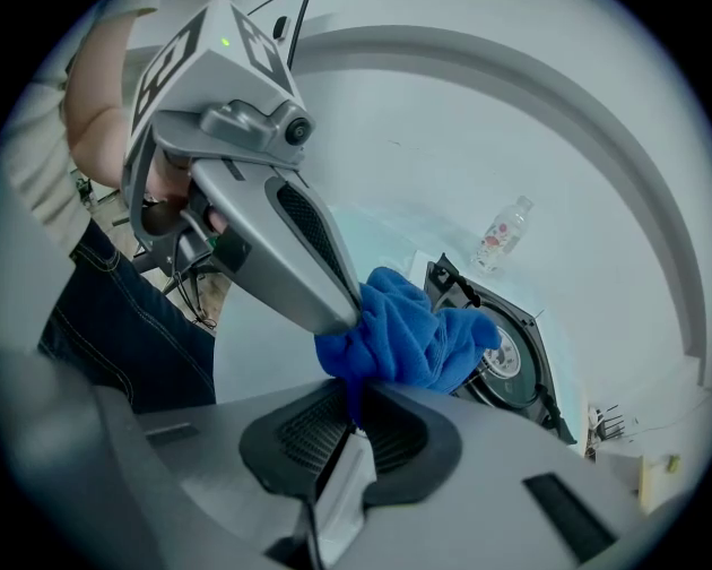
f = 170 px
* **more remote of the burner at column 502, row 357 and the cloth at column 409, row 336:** The burner.
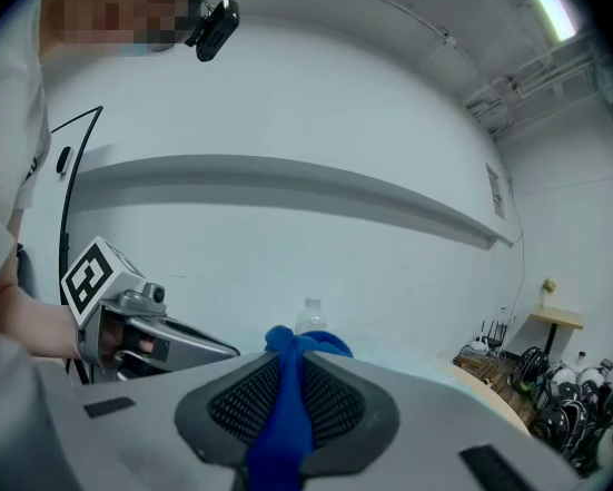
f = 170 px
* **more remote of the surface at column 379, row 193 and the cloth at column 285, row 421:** The surface at column 379, row 193.
